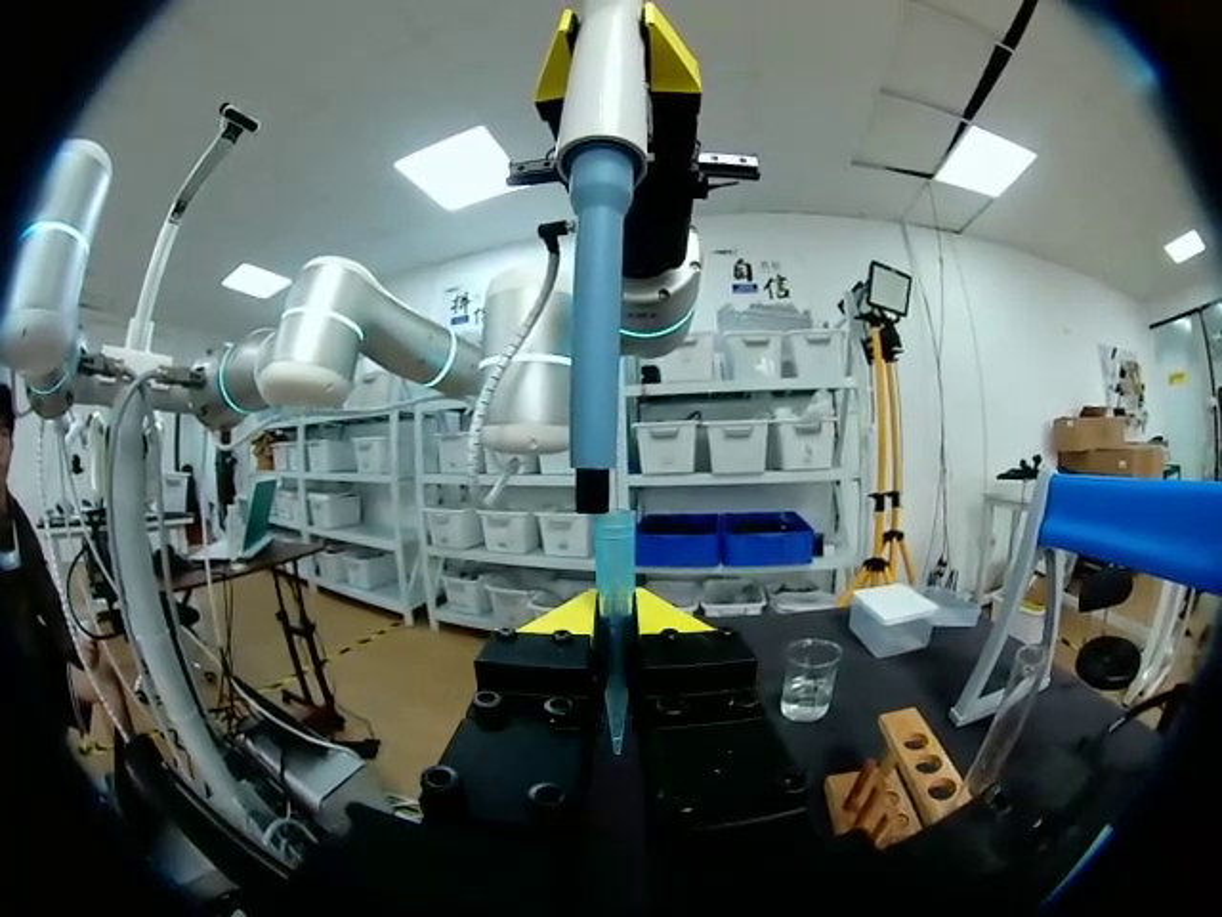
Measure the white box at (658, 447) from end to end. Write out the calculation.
Physical size ≈ 24.7 cm
Edge pixels: (638, 447), (694, 447)
Apparent size = 694 − 638 = 56 px
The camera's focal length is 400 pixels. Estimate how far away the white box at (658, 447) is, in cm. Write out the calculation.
Depth = focal length × physical size ÷ apparent size = 400 × 24.7 ÷ 56 = 176.4 cm
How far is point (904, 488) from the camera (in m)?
2.016
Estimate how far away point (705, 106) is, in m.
1.345
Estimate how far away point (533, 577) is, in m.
2.223
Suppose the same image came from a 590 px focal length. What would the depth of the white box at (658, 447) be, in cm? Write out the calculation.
Depth = focal length × physical size ÷ apparent size = 590 × 24.7 ÷ 56 = 260.2 cm
